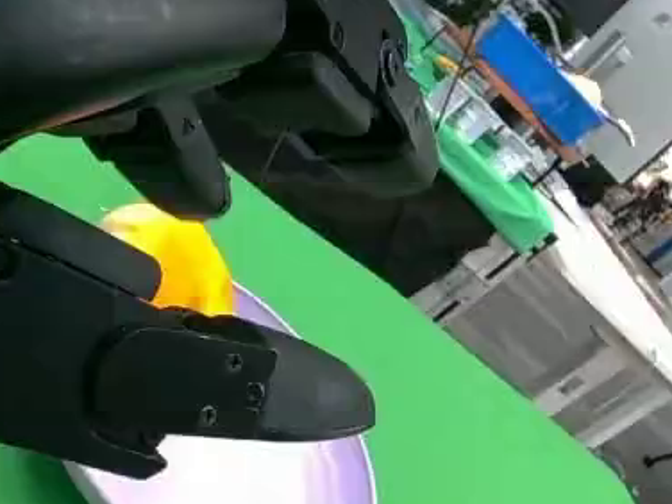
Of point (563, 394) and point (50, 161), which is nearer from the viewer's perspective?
point (50, 161)

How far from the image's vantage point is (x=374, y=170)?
161 mm

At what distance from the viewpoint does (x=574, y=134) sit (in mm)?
1205

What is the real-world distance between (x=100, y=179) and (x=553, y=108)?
3.014 ft

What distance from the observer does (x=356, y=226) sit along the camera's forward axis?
1.151 m

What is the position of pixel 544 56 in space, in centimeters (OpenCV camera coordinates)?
(34.4, -32.7, 118.1)

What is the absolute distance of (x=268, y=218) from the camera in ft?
1.985

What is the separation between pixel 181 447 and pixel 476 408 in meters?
0.371

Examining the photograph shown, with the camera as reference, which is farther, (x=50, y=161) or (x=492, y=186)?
(x=492, y=186)

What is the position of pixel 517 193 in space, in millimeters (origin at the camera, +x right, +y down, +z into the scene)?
(302, -98, 1197)

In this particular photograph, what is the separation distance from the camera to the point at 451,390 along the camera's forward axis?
2.086 feet

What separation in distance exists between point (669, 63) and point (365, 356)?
4.699ft

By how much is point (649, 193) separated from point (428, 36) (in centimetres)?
378.5

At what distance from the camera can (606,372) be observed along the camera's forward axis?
1.405 meters

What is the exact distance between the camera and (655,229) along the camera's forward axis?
16.111 feet

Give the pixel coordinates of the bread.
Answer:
[167, 260]

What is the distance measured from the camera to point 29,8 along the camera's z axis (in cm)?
6.0

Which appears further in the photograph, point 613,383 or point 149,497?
point 613,383
